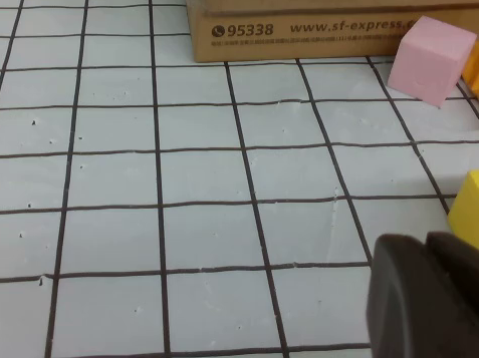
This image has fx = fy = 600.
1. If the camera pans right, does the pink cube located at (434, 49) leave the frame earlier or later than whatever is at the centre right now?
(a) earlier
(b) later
b
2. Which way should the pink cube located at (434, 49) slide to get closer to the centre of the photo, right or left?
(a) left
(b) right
a
